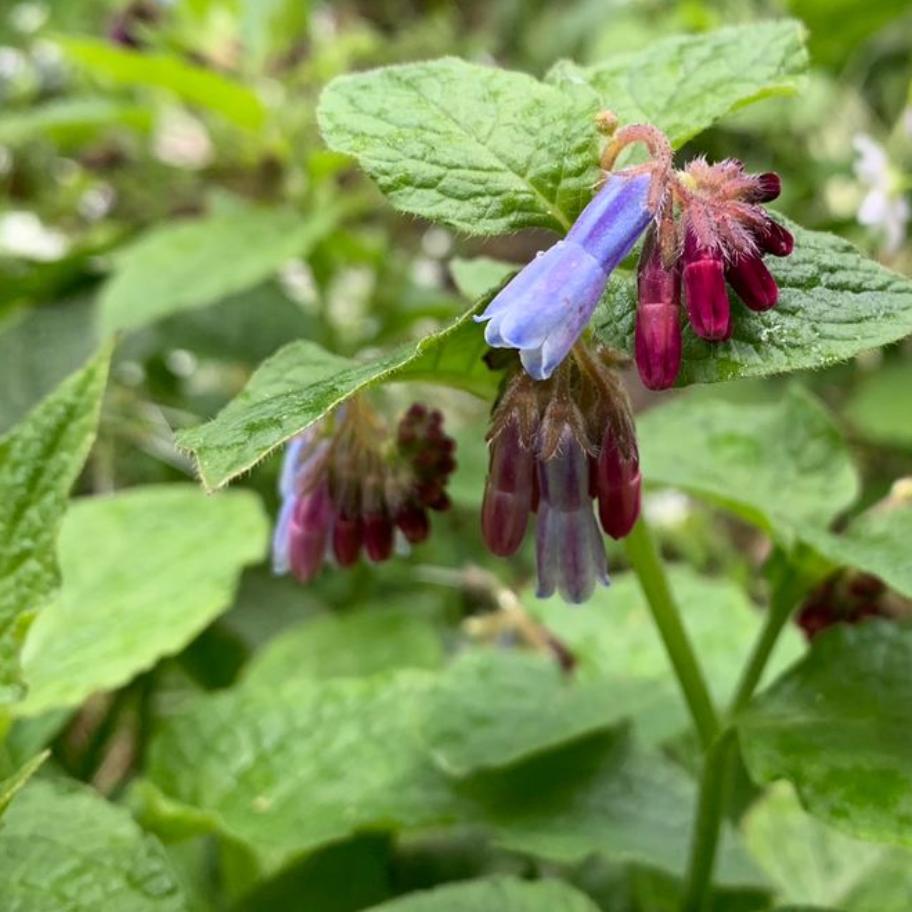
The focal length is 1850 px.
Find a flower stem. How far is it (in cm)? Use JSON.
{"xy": [671, 631], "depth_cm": 15.9}
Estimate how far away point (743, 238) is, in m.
0.129
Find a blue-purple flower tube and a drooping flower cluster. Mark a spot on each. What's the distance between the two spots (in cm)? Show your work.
Blue-purple flower tube: pixel (568, 277), depth ≈ 12.5 cm
Drooping flower cluster: pixel (670, 263), depth ≈ 12.9 cm
Offset across the image ≈ 0.7 cm
Depth offset = 12.9 − 12.5 = 0.4 cm
Distance = √(offset across the image² + depth offset²) = √(0.7² + 0.4²) = 0.8 cm
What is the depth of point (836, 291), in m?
0.130
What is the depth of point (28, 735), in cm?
18.3
